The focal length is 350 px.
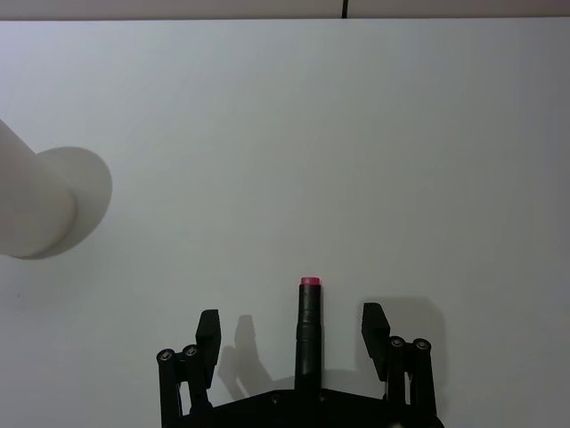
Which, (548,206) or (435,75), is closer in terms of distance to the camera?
(548,206)

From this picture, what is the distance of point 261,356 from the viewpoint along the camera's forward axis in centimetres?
21.7

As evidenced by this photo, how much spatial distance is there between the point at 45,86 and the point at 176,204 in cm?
18.2

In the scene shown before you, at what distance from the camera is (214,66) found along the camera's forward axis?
1.024 feet

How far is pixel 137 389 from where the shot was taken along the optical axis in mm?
213

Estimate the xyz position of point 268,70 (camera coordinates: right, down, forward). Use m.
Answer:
(-0.013, -0.126, 0.307)

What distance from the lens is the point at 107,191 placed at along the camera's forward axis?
0.268 metres

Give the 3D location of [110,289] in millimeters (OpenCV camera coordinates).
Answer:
(-118, 51, 238)

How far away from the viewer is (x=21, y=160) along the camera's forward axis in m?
0.205

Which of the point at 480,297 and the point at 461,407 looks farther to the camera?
the point at 480,297

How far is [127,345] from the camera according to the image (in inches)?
8.79

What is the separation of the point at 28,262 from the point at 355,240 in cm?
23.3

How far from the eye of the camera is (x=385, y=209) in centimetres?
25.2

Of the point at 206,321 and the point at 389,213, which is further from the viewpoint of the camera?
the point at 389,213

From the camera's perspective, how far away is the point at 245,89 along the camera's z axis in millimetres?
301

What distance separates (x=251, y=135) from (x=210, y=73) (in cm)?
7.8

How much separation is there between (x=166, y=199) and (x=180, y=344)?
10.5 centimetres
